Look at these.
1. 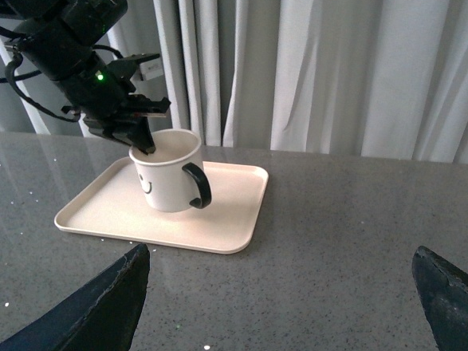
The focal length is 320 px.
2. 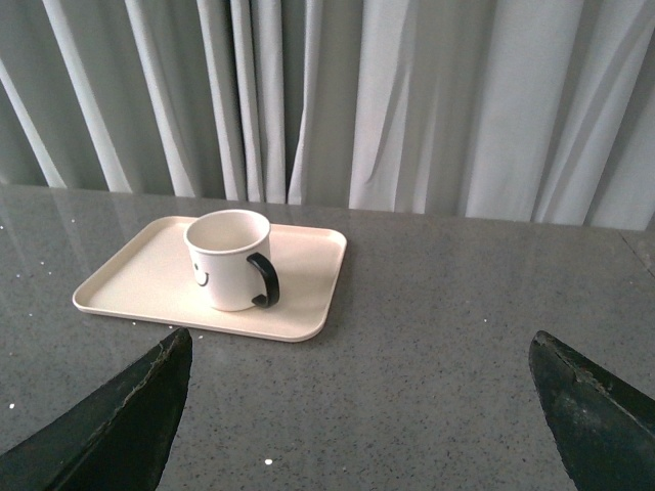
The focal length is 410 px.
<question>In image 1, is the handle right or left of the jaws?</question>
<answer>left</answer>
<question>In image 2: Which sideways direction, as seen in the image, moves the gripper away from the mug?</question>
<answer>right</answer>
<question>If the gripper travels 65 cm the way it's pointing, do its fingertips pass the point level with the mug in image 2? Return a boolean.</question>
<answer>true</answer>
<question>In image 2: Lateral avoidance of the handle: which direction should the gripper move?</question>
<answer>right</answer>
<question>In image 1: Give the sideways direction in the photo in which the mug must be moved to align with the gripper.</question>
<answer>right</answer>
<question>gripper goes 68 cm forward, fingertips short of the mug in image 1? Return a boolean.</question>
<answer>false</answer>
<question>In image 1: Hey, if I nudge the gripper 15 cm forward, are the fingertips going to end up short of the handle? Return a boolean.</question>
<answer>true</answer>
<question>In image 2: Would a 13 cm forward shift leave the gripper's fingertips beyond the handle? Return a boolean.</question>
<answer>false</answer>
